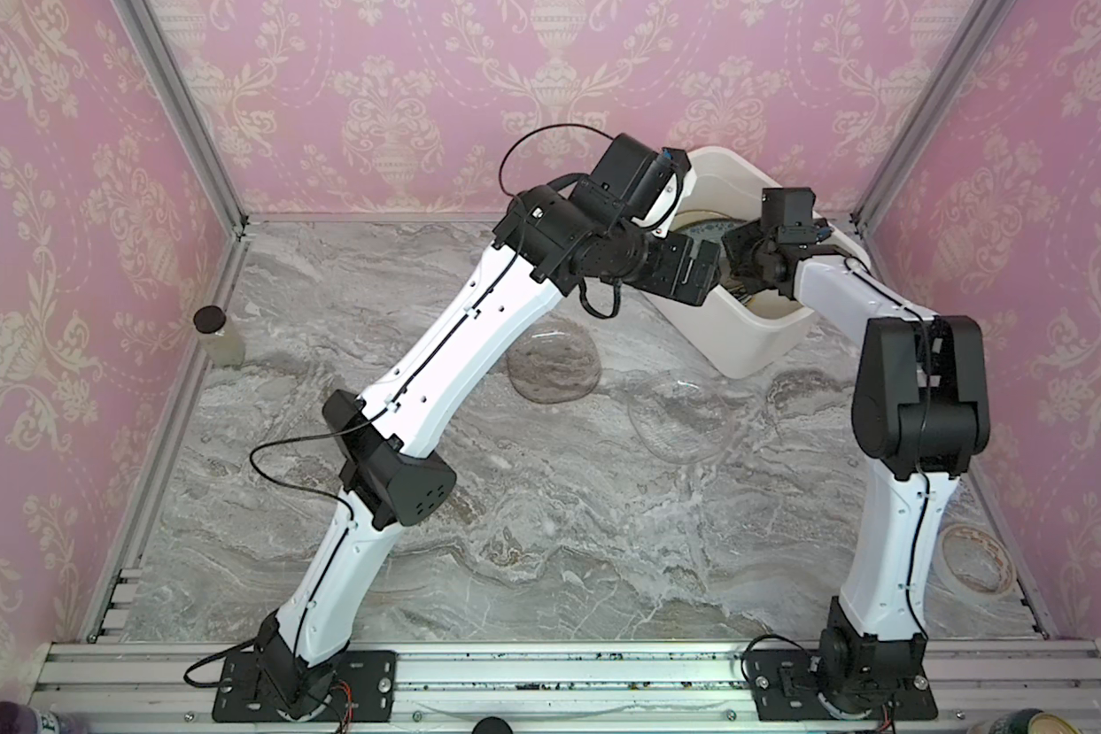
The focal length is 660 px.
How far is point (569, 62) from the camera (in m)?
1.024
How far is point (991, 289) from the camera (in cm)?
96.9
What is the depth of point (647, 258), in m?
0.641
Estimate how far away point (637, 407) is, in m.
0.981
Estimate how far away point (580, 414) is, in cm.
98.0
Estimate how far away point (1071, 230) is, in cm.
82.8
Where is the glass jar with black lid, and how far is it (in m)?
(226, 346), 0.980 m
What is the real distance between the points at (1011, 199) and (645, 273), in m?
0.634
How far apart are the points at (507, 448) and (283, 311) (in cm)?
45.1
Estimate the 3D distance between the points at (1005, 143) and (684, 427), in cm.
60.9
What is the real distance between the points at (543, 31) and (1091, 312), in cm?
79.5
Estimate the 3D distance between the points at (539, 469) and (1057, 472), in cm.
66.3
